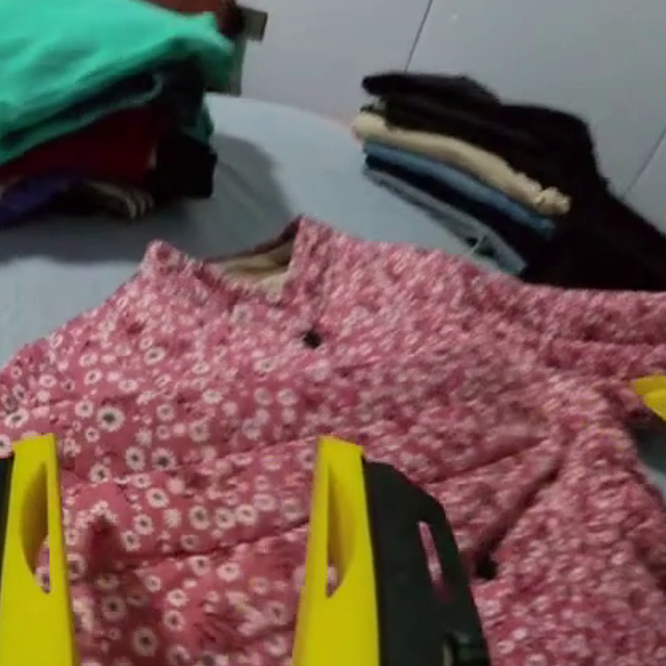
Estimate the distance from the camera to the spot at (315, 218). Give it in m. Answer: 0.627 m.
Estimate the distance from the camera to the spot at (459, 382). Give it in m. Answer: 0.323 m.
Estimate the distance from the camera to the spot at (387, 411). Give it in m. Answer: 0.295 m.
Estimate the distance from the camera to the spot at (67, 257). Give it in m. Answer: 0.406 m.
